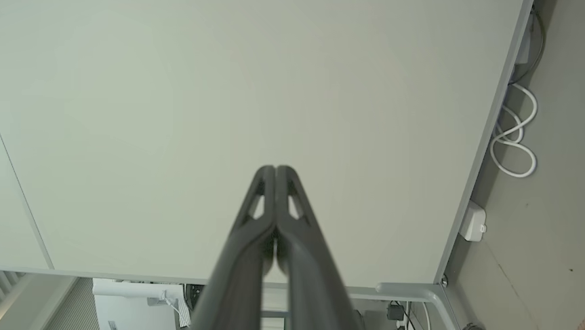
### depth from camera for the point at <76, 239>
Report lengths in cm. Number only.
94.0

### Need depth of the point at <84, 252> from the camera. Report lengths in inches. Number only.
38.0

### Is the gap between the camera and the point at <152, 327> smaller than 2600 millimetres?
Yep

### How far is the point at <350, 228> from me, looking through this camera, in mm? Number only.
918

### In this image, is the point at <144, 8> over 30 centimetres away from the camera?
Yep

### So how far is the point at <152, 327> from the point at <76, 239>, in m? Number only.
0.534

